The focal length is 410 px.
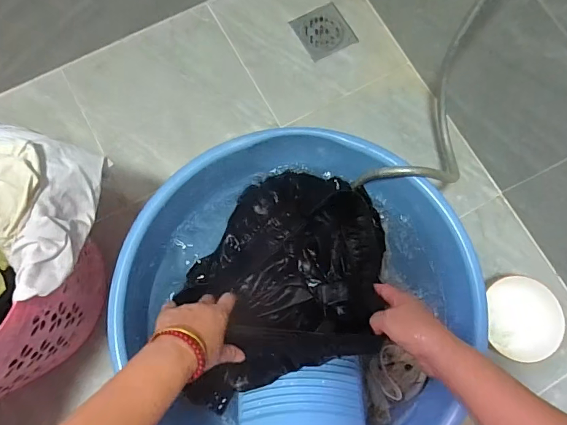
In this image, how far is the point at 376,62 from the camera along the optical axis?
0.807 metres

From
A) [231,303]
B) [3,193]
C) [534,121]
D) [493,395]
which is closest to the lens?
[493,395]

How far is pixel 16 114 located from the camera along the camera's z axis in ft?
2.584

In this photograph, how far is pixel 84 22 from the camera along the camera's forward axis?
0.755m

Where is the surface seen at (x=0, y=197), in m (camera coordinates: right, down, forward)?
(-0.293, -0.015, 0.434)

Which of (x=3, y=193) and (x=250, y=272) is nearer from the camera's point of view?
(x=3, y=193)

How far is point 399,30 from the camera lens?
2.643 feet

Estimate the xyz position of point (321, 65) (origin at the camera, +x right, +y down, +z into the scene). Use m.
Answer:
(0.074, -0.283, 0.800)

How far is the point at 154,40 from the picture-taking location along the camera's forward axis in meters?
0.821

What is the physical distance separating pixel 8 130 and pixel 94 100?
0.358 meters

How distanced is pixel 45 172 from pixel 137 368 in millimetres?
240

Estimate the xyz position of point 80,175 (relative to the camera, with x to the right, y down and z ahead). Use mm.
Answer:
(-233, -42, 481)

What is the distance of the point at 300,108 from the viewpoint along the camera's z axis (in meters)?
0.787

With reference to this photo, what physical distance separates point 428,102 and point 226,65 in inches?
15.60

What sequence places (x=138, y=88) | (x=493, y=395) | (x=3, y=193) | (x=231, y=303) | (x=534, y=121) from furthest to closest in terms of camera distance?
(x=138, y=88) > (x=534, y=121) > (x=231, y=303) > (x=3, y=193) > (x=493, y=395)

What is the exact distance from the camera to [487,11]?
1.863 feet

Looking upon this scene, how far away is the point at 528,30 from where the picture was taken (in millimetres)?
534

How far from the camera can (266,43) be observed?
828mm

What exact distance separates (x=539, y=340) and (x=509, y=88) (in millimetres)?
388

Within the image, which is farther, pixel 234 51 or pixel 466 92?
pixel 234 51

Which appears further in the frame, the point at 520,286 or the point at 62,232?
the point at 520,286

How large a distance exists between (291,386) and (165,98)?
563mm

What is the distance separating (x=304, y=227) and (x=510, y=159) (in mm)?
370
